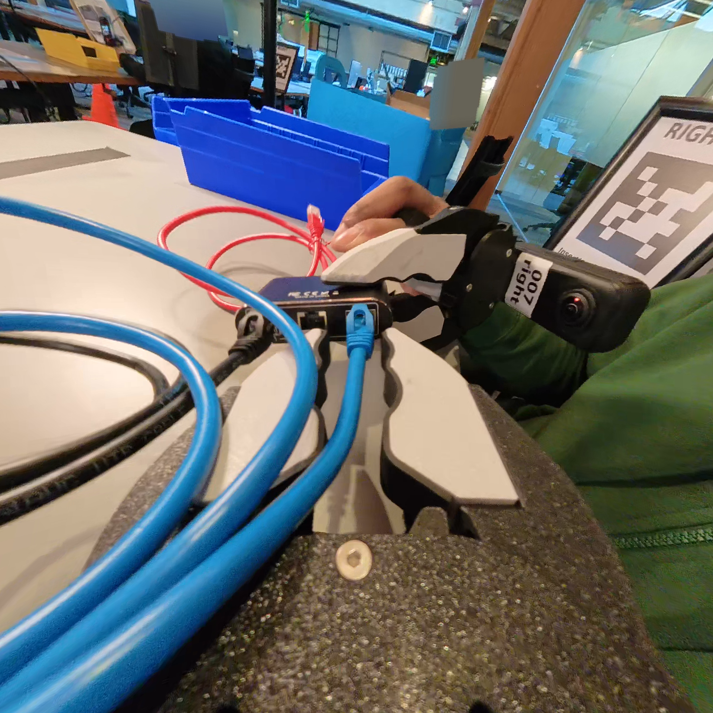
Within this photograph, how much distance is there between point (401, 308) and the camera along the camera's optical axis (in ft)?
0.643

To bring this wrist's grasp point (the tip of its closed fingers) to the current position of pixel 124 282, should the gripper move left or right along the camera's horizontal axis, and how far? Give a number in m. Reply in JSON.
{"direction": "left", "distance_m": 0.211}

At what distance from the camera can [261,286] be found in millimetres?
317

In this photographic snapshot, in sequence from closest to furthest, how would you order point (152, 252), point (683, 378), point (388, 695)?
point (388, 695) → point (152, 252) → point (683, 378)

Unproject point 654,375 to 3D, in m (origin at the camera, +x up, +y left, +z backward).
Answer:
(-0.015, -0.232, -0.232)

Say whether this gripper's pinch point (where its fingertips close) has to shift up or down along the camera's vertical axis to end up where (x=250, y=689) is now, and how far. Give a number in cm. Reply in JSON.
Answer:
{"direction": "down", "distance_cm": 5.2}

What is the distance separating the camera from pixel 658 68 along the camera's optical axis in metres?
2.427

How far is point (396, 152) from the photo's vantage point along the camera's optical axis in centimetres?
77.6

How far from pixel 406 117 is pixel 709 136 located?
551 millimetres

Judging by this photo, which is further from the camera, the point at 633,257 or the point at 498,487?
the point at 633,257

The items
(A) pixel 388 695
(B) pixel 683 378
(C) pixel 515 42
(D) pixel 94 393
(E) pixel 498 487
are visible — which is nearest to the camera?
(A) pixel 388 695

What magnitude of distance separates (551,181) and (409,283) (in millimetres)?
4847

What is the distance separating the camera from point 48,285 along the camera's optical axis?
0.250 meters

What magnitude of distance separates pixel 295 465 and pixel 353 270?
0.106 meters

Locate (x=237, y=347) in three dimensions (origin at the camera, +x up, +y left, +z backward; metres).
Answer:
(0.004, 0.048, -0.121)

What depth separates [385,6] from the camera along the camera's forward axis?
4.663m

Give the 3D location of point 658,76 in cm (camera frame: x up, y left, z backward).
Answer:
(225.3, -243.2, -240.8)

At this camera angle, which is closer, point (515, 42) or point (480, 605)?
point (480, 605)

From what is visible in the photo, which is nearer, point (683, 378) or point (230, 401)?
point (230, 401)

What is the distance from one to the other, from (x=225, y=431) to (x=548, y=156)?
5.178m

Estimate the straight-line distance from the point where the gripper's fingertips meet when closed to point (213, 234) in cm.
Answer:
32.4

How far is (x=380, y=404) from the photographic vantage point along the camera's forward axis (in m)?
0.234

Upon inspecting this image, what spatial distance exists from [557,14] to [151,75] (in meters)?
1.799

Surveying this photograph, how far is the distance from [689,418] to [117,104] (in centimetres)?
617.6

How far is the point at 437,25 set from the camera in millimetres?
4711

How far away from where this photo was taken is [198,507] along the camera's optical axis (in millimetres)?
62

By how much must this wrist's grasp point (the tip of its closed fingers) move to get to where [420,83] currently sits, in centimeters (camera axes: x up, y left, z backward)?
(416.2, -97.5, -443.3)
